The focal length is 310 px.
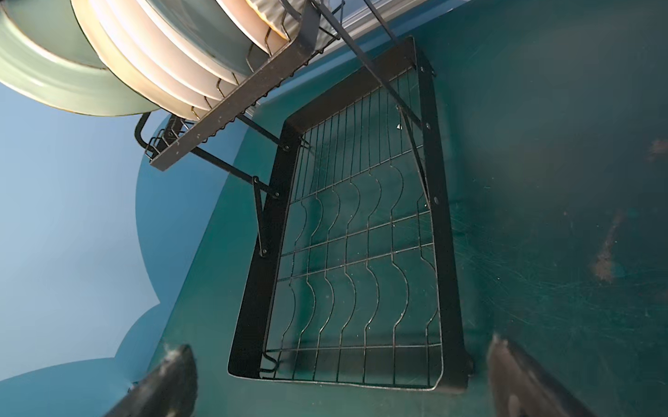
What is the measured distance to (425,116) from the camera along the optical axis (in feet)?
1.194

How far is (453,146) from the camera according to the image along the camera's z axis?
1.280 ft

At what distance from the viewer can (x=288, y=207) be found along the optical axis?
54.1cm

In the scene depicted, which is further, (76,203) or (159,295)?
(159,295)

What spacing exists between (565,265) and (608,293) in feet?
0.106

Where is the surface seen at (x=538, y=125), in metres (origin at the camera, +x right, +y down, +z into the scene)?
(0.217, -0.083, 0.326)

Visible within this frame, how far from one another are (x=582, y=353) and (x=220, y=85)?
1.163ft

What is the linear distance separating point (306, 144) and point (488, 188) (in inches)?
14.50

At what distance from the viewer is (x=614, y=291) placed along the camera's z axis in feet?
0.795

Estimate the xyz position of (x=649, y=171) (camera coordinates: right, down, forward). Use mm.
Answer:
(256, -29, 252)

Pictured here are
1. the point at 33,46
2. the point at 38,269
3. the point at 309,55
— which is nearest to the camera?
the point at 309,55

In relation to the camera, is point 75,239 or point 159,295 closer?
point 75,239

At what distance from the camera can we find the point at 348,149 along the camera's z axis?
53.0cm

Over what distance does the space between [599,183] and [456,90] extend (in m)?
0.210

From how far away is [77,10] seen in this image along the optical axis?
244 millimetres

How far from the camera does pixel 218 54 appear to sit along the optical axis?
0.232 meters

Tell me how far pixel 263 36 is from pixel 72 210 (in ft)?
2.261

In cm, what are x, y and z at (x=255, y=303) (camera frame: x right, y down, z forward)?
(-11.0, 12.2, 45.1)

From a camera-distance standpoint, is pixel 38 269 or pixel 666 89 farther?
pixel 38 269

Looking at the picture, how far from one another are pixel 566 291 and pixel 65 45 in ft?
1.526

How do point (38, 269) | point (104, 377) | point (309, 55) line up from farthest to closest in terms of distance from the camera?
point (104, 377) → point (38, 269) → point (309, 55)

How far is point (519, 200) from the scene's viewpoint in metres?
0.312

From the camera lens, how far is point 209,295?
2.195 feet
